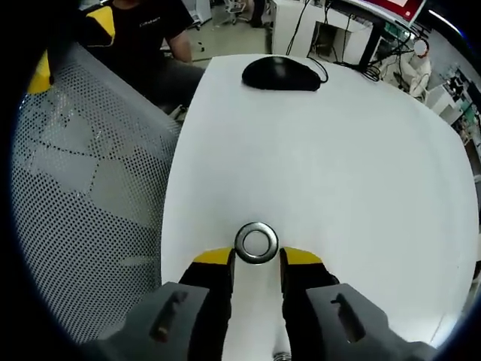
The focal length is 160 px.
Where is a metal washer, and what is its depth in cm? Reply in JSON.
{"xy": [261, 227], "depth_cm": 12.8}
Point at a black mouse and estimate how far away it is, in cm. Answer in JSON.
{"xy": [273, 73], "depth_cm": 17.5}
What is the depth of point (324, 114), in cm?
17.6
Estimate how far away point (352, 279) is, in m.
0.108
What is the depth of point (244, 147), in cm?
16.0
